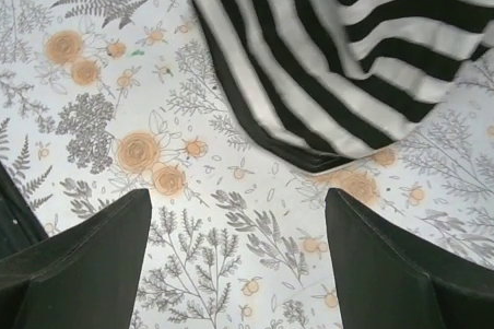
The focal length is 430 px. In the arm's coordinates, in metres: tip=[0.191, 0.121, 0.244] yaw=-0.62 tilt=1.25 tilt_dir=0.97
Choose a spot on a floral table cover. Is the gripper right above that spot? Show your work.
Floral table cover: at (63, 35)
Where the gripper would land: (252, 266)
Error right in the image ≈ -0.200 m
Error up in the image ≈ 0.235 m
Image right, in the arm's axes = (cos(yaw), sin(yaw)) = (cos(-0.62), sin(-0.62)) = (0.814, -0.581)
Image up, in the arm's axes = (-sin(yaw), cos(yaw)) = (0.581, 0.814)
Move = error right × image right + error up × image up = -0.200 × (0.814, -0.581) + 0.235 × (0.581, 0.814) = (-0.026, 0.307) m
Target = tip + move = (0.191, 0.121) + (-0.026, 0.307) = (0.165, 0.428) m
Length of the move = √((-0.026)² + 0.307²) = 0.308 m
Lined up (within 0.02 m)? 0.308 ≥ 0.02, so no
